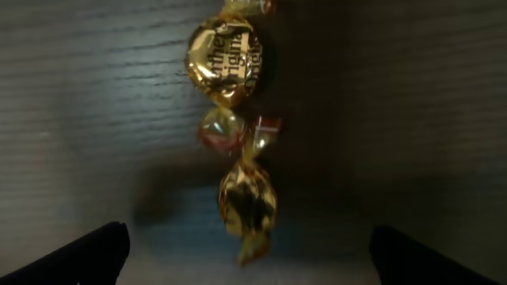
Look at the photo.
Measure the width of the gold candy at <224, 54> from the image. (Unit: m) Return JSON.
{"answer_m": 0.022}
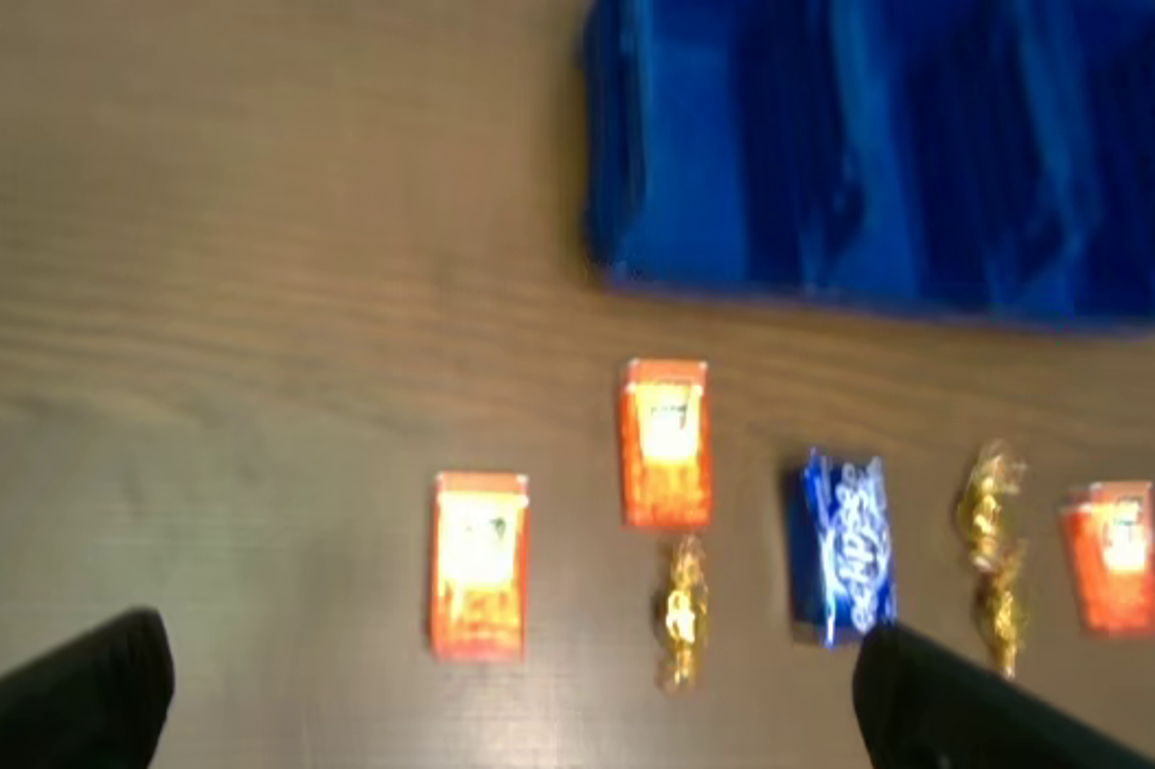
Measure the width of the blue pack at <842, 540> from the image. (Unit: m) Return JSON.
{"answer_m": 0.043}
